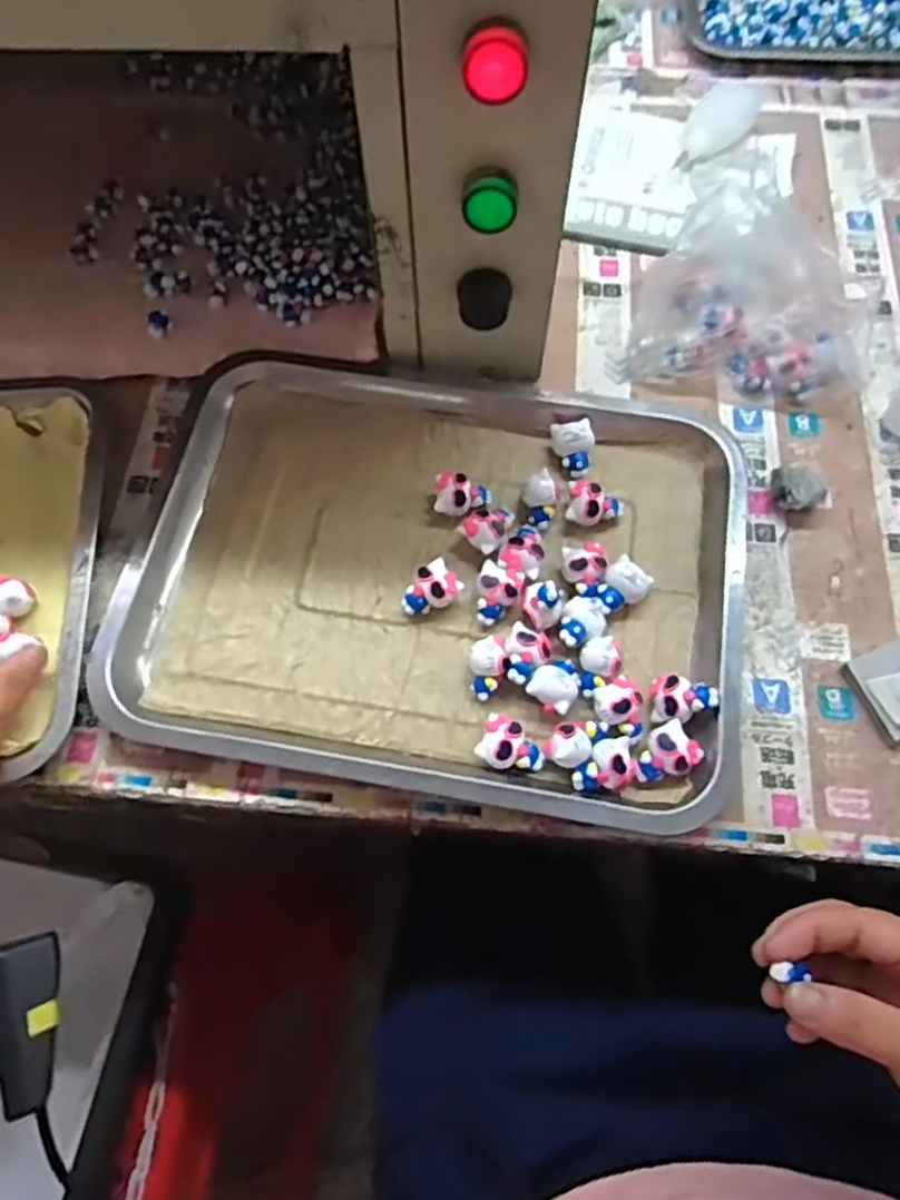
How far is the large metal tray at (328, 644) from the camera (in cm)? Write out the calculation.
Endpoints: (114, 584), (742, 695)
Real size: about 38.3 cm
Size in the image = sqrt((742 - 114)^2 + (695 - 584)^2) = 638 px
Focal length: about 760 px
Depth = focal length * real size / size in the image = 760 * 38.3 / 638 = 45.6 cm
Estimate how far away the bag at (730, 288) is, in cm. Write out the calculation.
Endpoints: (634, 297), (878, 297)
Real size: about 15.9 cm
Size in the image = 878 - 634 = 244 px
Depth = focal length * real size / size in the image = 760 * 15.9 / 244 = 49.5 cm
